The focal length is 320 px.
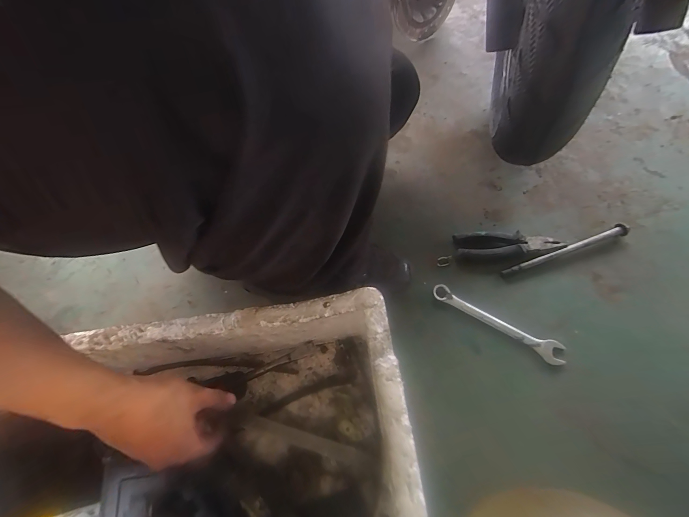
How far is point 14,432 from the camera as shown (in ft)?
1.213

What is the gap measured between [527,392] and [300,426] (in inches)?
12.54

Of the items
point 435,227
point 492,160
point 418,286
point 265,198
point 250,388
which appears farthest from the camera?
point 492,160

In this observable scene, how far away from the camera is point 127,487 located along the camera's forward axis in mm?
349

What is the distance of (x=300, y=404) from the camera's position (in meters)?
0.428

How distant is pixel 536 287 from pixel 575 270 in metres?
0.074

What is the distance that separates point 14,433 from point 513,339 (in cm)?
64.9

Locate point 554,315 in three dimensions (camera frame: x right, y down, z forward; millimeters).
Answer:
(322, 87, 484)

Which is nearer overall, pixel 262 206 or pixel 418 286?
pixel 262 206

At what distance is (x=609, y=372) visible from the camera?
1.436ft

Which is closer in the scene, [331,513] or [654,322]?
[331,513]

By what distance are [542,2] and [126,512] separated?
0.676 metres

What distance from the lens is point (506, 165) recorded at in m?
0.631

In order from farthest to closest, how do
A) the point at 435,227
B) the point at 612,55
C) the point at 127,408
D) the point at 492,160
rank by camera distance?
the point at 492,160
the point at 435,227
the point at 612,55
the point at 127,408

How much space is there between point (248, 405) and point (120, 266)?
0.354 m

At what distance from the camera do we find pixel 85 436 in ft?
1.340

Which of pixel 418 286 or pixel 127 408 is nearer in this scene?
pixel 127 408

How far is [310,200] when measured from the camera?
0.150 meters

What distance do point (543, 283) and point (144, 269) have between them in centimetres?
68.2

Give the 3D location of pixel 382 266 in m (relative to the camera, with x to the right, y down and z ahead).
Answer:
(0.060, 0.013, 0.494)

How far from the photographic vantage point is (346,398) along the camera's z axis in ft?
1.388

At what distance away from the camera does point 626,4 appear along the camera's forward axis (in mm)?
290

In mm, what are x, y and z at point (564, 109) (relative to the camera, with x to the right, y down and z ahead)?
(254, -172, 366)
